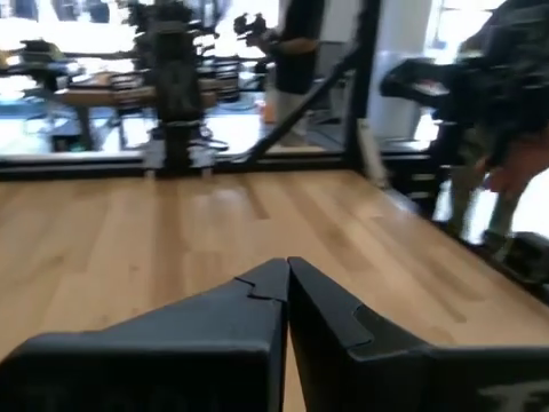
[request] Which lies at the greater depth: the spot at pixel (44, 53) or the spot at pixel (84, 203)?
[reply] the spot at pixel (44, 53)
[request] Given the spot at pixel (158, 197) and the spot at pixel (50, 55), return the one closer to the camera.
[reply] the spot at pixel (158, 197)
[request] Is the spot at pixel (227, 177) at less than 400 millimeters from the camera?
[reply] no
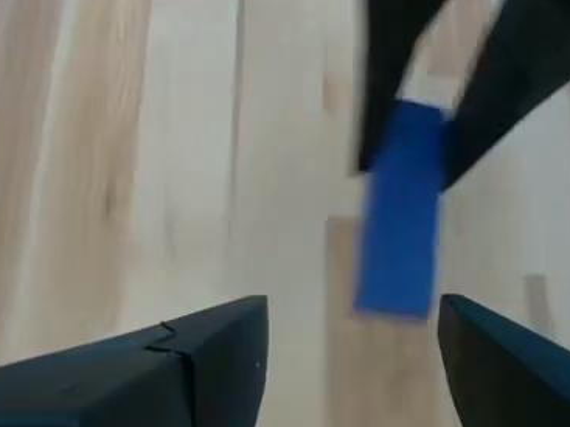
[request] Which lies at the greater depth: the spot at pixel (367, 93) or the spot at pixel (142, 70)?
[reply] the spot at pixel (142, 70)
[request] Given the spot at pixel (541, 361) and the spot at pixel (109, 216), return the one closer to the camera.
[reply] the spot at pixel (541, 361)
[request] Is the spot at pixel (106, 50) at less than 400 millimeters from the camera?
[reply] yes
